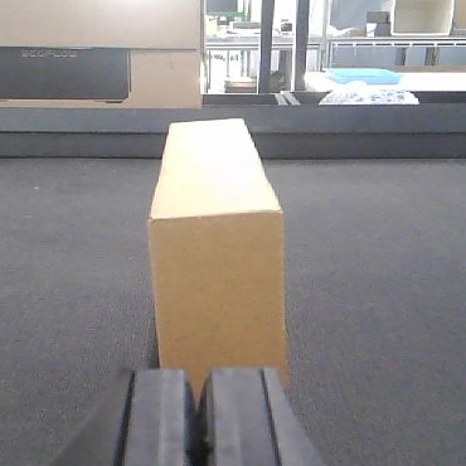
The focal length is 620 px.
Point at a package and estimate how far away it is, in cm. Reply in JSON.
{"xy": [215, 253], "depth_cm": 24.9}
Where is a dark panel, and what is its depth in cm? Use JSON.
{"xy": [51, 74], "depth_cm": 96.2}
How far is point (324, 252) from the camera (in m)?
0.610
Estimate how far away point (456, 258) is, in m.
0.593
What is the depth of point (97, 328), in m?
0.469
